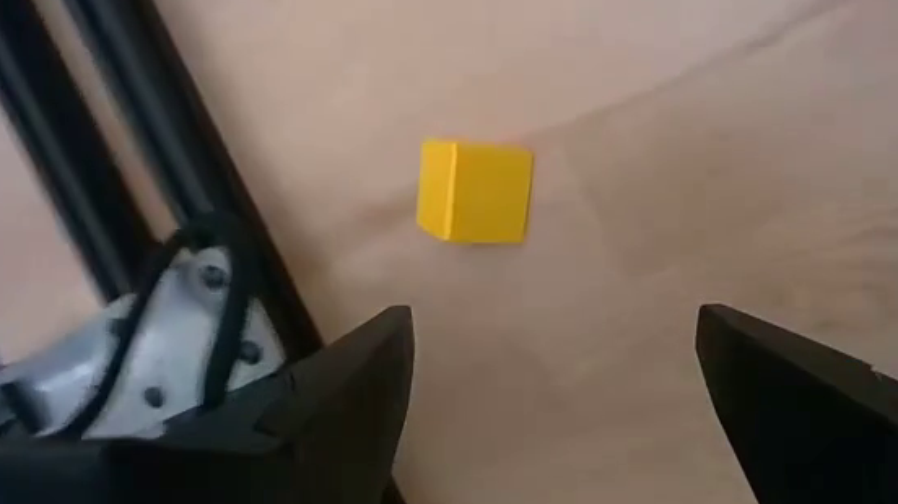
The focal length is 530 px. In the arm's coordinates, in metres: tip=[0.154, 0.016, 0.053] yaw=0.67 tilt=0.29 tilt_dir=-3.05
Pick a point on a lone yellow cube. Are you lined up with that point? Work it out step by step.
Lone yellow cube: pixel (475, 192)
Spot straight below the gripper: (584, 257)
Error right in the image: about -0.035 m
Error up in the image: about 0.022 m
Image right, in the arm's axes = (cos(yaw), sin(yaw)) = (cos(0.67), sin(0.67)) = (0.784, 0.621)
Image up, in the arm's axes = (-sin(yaw), cos(yaw)) = (-0.621, 0.784)
Move = error right * image right + error up * image up = -0.035 * (0.784, 0.621) + 0.022 * (-0.621, 0.784) = (-0.041, -0.004) m
Target = tip + move = (0.154, 0.016) + (-0.041, -0.004) = (0.113, 0.012) m
Distance to move = sqrt((-0.041)^2 + (-0.004)^2) = 0.041 m
Lined up (within 0.02 m)? 0.041 >= 0.02, so no
